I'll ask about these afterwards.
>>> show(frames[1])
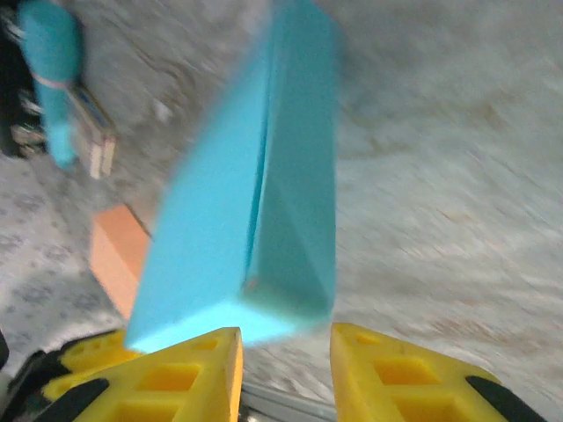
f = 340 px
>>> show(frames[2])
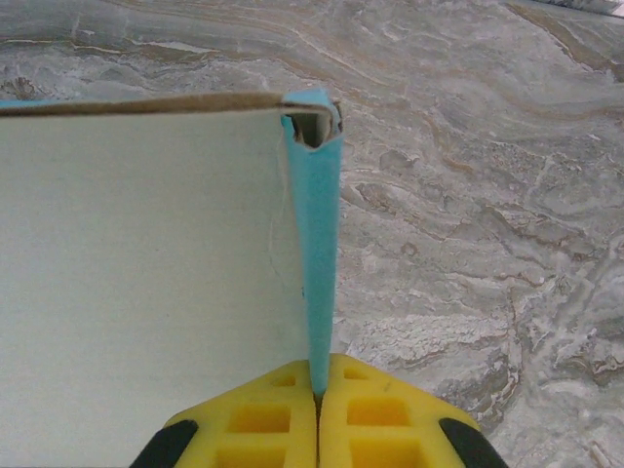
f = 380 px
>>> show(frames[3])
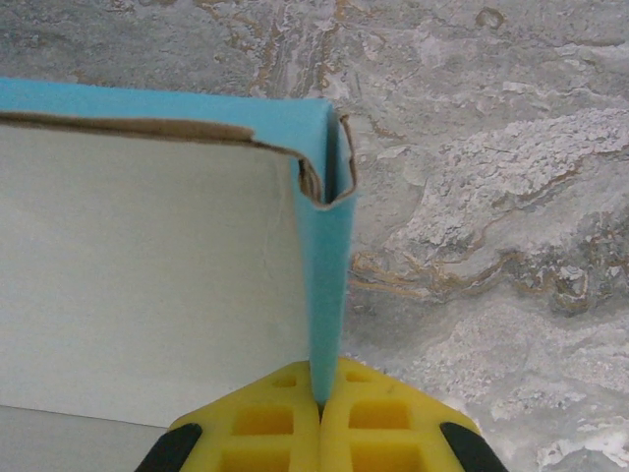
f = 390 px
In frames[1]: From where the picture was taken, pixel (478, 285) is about 0.166 m away.
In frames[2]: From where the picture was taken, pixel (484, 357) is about 0.315 m away.
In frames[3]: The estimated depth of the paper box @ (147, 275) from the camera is 0.154 m.
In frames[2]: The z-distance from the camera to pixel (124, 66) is 0.317 m.
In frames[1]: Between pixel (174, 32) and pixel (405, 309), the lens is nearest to pixel (405, 309).
